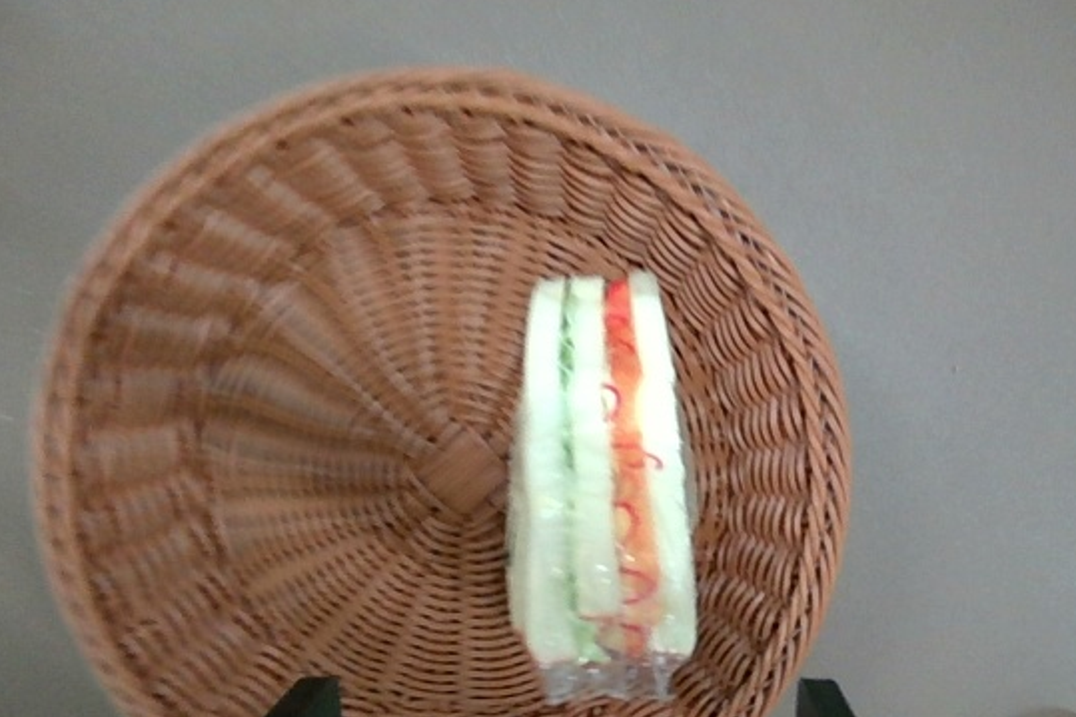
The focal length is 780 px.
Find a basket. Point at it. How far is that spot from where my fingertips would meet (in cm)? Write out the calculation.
Where the fingertips would meet: at (574, 692), depth ≈ 16.3 cm
Basket: at (250, 456), depth ≈ 31.4 cm
Ahead = object depth - fingertip depth = 31.4 - 16.3 = 15.1 cm
Right of the fingertips ≈ -14.3 cm
Down from the fingertips ≈ -4.7 cm
Distance = √(ahead² + right² + down²) = √(15.1² + (-14.3)² + (-4.7)²) = 21.3 cm
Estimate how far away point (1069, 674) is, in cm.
36.3
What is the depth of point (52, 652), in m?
0.331
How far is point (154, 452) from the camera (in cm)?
29.9
